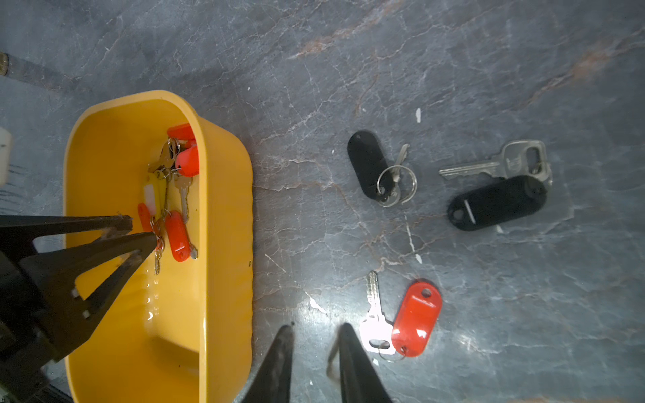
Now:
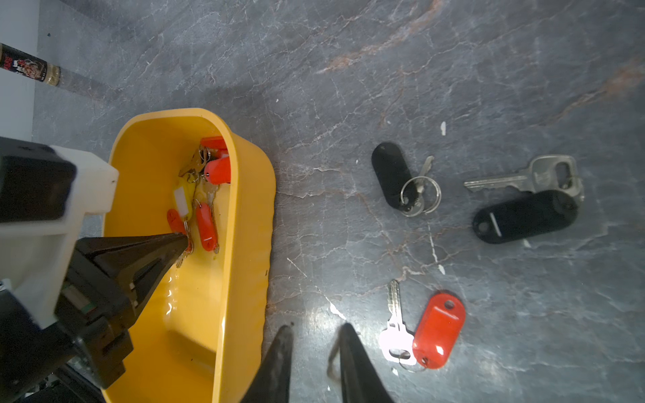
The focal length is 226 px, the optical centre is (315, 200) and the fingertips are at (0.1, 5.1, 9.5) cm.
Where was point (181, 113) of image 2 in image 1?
[142, 97]
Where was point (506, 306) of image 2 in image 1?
[480, 292]
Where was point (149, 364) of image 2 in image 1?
[131, 374]
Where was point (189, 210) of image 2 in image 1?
[161, 207]
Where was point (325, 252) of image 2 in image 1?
[303, 246]
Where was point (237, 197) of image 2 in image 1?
[207, 186]
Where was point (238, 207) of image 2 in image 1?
[208, 197]
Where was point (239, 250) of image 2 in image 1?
[213, 245]
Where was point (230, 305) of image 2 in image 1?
[209, 304]
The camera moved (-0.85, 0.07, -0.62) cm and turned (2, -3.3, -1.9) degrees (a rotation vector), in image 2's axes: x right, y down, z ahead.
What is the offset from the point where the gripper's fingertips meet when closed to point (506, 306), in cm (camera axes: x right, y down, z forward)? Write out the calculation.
Match in image 1: (480, 292)
Lens distortion: small
With the camera's turn undone = (480, 292) rotated by (-2, 3.3, 1.9) degrees = (500, 312)
Parallax in x = 500 - 506 = -6 px, too small to triangulate
Depth ≈ 13.9 cm
Right of the camera ≈ 11.8 cm
Down from the camera ≈ 6.1 cm
Offset = (right, down, depth) - fingertips = (11.8, 6.1, 13.9) - (0.1, 5.1, 9.5) = (11.7, 1.0, 4.4) cm
Would closing now pinch that exact spot? no
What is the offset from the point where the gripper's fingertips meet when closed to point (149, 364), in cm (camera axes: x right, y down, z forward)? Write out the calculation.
Match in image 1: (131, 374)
Lens distortion: small
With the camera's turn undone = (131, 374) rotated by (-2, 3.3, 1.9) degrees = (142, 373)
Parallax in y = 373 - 364 = 9 px, too small to triangulate
Depth ≈ 22.9 cm
Right of the camera ≈ -16.9 cm
Down from the camera ≈ 15.5 cm
Offset = (right, down, depth) - fingertips = (-16.9, 15.5, 22.9) - (0.1, 5.1, 9.5) = (-17.0, 10.4, 13.4) cm
Would closing now pinch that exact spot? no
